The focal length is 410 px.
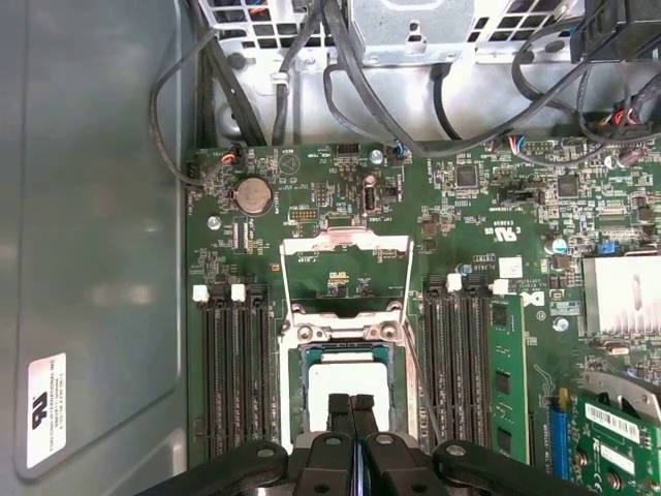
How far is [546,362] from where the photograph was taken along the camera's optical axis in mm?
228

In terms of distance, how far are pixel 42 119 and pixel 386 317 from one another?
6.74 inches

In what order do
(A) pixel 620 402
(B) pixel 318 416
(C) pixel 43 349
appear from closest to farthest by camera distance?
(C) pixel 43 349, (A) pixel 620 402, (B) pixel 318 416

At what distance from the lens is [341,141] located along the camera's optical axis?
251mm

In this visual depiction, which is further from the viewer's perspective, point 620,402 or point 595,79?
point 595,79

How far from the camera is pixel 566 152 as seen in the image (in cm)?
23.6

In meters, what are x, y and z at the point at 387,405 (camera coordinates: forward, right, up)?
(0.219, 0.032, -0.082)

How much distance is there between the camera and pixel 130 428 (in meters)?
0.172

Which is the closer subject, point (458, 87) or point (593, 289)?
point (593, 289)

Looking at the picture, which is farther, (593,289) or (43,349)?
(593,289)

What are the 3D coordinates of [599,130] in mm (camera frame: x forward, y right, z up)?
(232, 156, 70)

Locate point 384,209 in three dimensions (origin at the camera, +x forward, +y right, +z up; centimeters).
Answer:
(23.5, 3.2, 2.5)

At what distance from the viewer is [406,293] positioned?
229mm

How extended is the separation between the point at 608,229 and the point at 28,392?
0.278m

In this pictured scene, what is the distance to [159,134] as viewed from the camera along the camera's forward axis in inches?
7.96

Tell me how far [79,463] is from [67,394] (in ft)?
0.084

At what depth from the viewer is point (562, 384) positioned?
8.95 inches

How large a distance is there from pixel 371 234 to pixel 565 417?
0.142 metres

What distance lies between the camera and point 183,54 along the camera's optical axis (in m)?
0.237

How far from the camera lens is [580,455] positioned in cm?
20.1

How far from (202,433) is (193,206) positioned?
0.128 meters

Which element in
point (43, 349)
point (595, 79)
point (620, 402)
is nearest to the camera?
point (43, 349)

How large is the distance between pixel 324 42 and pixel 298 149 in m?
0.067
